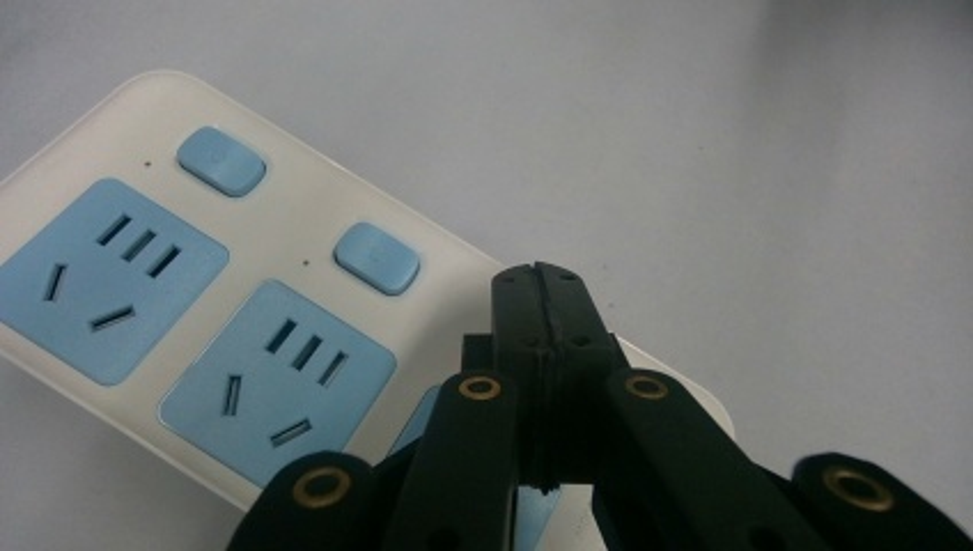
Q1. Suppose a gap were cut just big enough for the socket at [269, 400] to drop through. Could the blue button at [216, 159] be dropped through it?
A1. yes

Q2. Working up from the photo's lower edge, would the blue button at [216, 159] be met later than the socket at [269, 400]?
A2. yes

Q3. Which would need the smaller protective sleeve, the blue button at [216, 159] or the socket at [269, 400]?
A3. the blue button

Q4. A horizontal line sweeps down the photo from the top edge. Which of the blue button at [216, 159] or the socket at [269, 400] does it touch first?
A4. the blue button

